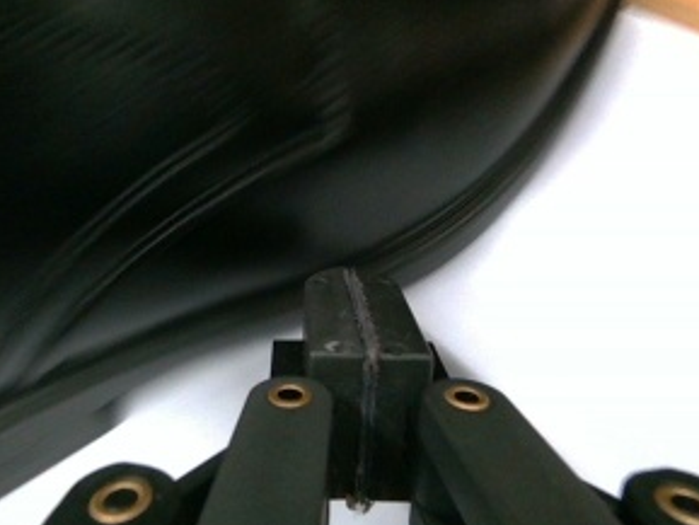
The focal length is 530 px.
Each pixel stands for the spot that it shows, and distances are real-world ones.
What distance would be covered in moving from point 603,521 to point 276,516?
31mm

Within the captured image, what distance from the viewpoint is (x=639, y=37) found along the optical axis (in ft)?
0.61

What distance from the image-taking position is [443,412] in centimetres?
6.7

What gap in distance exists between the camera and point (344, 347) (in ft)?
0.25

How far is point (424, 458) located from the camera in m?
0.07

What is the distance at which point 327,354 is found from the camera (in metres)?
0.07

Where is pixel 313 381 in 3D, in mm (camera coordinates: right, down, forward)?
(-5, 16, 71)

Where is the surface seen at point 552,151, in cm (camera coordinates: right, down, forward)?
(6.1, -3.4, 16.8)

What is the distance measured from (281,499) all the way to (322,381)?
2.5 cm

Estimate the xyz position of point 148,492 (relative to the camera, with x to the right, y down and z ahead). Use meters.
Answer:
(-0.021, 0.024, 0.053)

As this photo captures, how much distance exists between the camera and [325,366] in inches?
2.96

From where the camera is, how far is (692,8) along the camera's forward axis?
185 millimetres

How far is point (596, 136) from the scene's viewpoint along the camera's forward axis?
6.67 inches

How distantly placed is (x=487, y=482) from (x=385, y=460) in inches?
1.03

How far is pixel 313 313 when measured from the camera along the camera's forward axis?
8.6cm

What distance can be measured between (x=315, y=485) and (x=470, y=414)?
0.02 m
